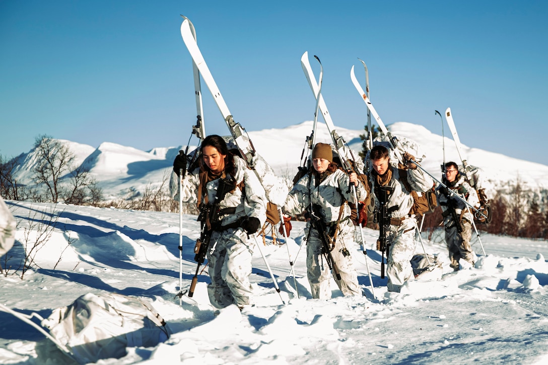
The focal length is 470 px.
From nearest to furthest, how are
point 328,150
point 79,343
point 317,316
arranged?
1. point 79,343
2. point 317,316
3. point 328,150

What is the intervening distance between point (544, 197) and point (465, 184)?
4480cm

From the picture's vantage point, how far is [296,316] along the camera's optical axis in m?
4.31

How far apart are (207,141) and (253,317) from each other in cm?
176

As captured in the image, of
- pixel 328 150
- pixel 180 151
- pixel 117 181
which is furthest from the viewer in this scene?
pixel 117 181

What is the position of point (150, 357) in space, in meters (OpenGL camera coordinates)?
(-0.72, -1.03, -2.74)

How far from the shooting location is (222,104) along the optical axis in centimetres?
548

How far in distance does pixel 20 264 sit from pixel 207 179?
3.10m

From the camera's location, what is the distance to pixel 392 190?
6.77 meters

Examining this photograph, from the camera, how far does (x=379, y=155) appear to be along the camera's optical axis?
6.53 meters

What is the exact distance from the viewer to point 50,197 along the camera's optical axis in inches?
802

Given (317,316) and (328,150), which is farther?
(328,150)

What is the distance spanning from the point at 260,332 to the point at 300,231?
10365 millimetres

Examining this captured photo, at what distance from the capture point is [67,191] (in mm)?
22250

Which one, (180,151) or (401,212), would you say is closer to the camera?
(180,151)

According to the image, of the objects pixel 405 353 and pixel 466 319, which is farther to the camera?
pixel 466 319

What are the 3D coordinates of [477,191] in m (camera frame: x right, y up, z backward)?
(4.22, -0.19, -9.68)

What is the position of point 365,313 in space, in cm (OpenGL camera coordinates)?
(93, -133, -473)

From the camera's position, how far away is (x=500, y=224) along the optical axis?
31.8m

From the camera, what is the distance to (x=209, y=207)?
16.0 ft

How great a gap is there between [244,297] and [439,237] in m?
23.7

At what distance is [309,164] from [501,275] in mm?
3953

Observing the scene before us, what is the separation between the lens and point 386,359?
3.38 m
